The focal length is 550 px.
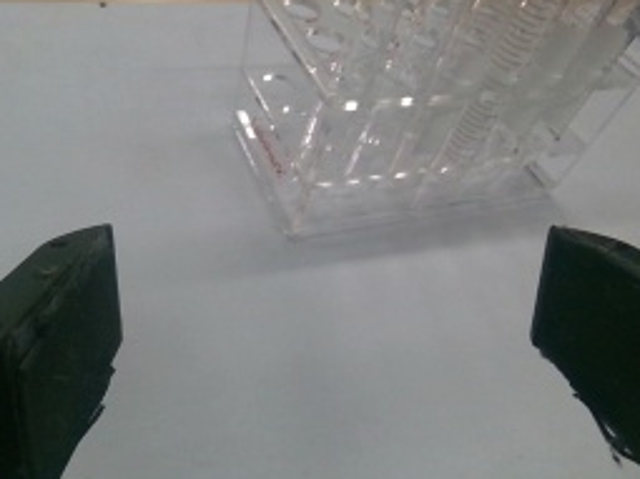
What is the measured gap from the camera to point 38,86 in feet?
0.861

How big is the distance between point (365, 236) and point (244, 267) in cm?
5.9

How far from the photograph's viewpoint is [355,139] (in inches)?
8.79

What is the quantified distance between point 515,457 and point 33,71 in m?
0.280

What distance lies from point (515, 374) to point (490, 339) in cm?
1.6

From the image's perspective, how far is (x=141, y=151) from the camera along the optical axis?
249mm

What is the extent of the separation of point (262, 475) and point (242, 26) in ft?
0.895

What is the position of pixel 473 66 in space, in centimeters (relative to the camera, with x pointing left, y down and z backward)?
(-5.7, -6.5, -21.2)

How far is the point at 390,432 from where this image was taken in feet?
0.618

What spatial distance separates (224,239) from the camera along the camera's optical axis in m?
0.227

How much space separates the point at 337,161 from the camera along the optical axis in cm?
22.7

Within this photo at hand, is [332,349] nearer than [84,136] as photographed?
Yes

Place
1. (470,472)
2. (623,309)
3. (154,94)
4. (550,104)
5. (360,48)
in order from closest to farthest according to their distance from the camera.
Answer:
(623,309)
(470,472)
(360,48)
(550,104)
(154,94)

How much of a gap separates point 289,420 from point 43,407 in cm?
12.4

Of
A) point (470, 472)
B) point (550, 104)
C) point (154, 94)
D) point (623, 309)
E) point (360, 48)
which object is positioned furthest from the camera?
point (154, 94)

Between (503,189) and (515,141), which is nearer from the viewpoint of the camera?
(515,141)

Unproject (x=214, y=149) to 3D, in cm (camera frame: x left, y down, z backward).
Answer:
(5.2, -4.4, -26.3)

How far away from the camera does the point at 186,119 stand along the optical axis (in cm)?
27.2

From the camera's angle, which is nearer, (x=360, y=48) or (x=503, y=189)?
(x=360, y=48)

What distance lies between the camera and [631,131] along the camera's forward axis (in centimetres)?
36.6

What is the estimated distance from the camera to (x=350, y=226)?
25.0cm

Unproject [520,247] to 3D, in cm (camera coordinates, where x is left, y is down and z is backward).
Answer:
(-9.4, 0.4, -26.8)

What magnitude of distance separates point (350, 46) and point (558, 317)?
148 mm
